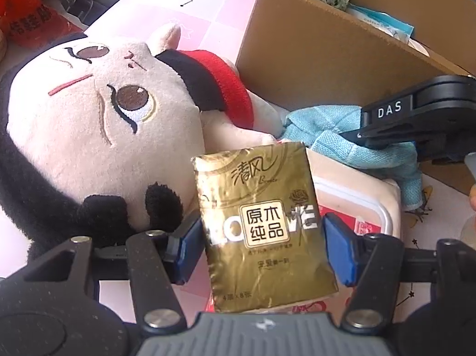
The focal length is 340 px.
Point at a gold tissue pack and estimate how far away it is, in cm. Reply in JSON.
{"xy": [264, 237], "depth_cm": 12.4}
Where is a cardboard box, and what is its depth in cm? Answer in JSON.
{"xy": [302, 55], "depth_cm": 27.6}
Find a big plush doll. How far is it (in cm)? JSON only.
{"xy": [91, 133], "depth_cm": 14.7}
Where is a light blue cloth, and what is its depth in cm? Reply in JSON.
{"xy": [328, 127], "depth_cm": 24.8}
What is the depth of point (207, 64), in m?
0.24
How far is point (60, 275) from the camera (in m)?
0.07
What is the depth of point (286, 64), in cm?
28.7
